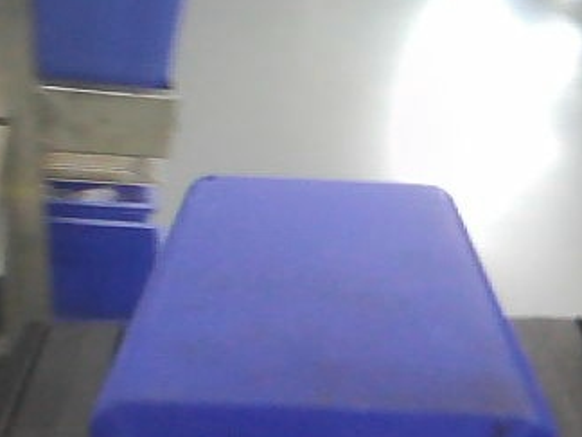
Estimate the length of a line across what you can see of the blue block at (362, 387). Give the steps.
Real size: about 3.8 cm
Edge pixels: (105, 387), (537, 387)
Size in pixels = 537 - 105 = 432 px
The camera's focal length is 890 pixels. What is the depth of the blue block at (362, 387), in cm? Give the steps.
Distance = focal length * real size / size in pixels = 890 * 3.8 / 432 = 7.8 cm
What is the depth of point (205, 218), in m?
0.11
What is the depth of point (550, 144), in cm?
255.2
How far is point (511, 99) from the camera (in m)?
2.87
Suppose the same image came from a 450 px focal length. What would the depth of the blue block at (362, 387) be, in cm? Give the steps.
Distance = focal length * real size / size in pixels = 450 * 3.8 / 432 = 4.0 cm
